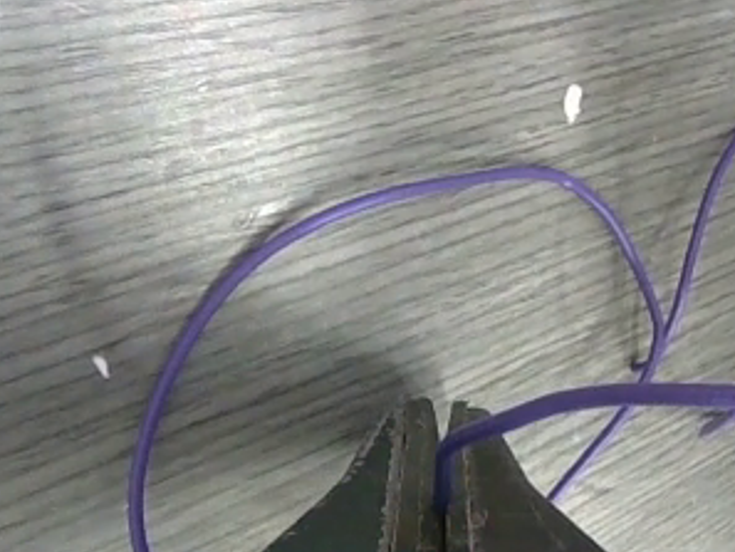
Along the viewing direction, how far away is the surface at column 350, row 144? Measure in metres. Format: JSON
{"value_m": 0.132}

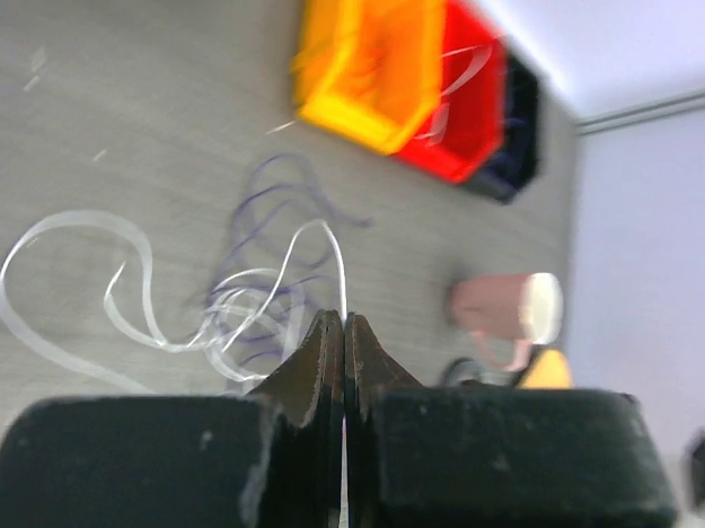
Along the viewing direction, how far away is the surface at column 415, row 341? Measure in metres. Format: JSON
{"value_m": 0.527}

